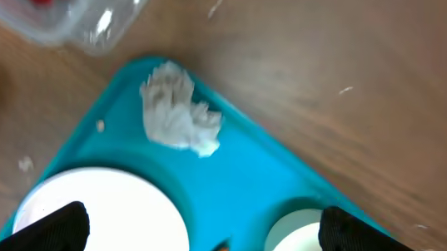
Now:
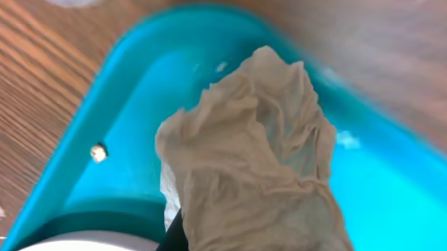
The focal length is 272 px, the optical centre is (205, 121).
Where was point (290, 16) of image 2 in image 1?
[196, 65]
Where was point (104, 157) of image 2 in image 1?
[103, 127]
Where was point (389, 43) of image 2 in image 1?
[236, 79]
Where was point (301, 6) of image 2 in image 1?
[200, 61]
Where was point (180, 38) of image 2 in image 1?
[147, 72]
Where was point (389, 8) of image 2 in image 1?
[235, 65]
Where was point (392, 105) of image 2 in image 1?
[239, 105]
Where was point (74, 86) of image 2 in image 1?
[89, 91]
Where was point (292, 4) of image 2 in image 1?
[196, 60]
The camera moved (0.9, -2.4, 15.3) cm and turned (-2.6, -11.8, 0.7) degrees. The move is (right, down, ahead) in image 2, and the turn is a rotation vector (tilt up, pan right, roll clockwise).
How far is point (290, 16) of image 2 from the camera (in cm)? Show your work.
Match in image 1: (196, 65)
Lens distortion: small
Corrected for the turn = (196, 65) rotated by (2.6, 11.8, -0.7) degrees = (252, 51)
Shift in x = 252 - 290 = -38 px
Pixels from centre = 252 - 205 = 47 px
Depth = (focal length × move right - pixels from centre × move ahead) / shift = (272 × 0.9 - 47 × 15.3) / (-38) = (244.8 - 719.1) / (-38) = -474.3 / (-38) = 12.5 cm
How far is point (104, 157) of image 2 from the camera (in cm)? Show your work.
Match in image 1: (103, 127)
Lens distortion: small
Corrected for the turn = (103, 127) rotated by (2.6, 11.8, -0.7) degrees = (163, 115)
Shift in x = 163 - 104 = 59 px
Pixels from centre = 163 - 205 = -42 px
Depth = (focal length × move right - pixels from centre × move ahead) / shift = (272 × 0.9 - (-42) × 15.3) / 59 = (244.8 - (-642.6)) / 59 = 887.4 / 59 = 15.0 cm
